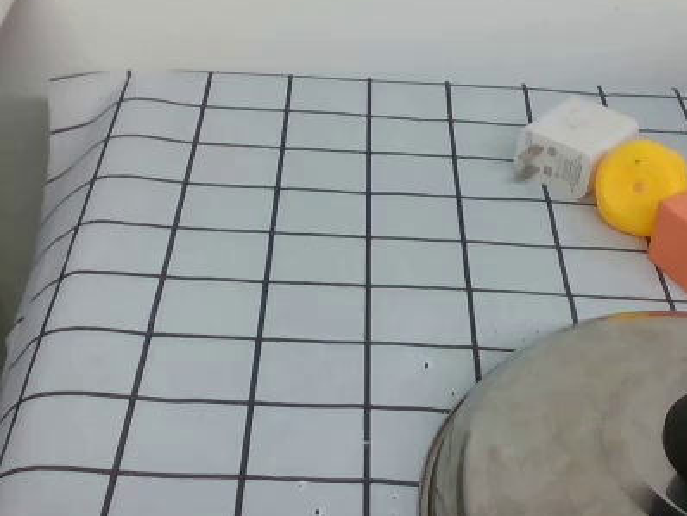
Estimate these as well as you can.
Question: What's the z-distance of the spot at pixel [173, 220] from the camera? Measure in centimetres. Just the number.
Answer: 53.3

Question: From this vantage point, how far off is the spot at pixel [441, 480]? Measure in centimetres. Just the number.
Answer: 37.6

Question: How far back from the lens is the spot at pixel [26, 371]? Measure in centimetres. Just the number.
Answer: 44.5

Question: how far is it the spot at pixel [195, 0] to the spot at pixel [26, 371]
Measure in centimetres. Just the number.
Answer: 29.2

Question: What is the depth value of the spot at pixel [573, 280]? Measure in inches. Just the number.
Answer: 19.9

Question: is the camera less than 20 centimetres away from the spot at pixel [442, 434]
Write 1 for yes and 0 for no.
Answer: 0

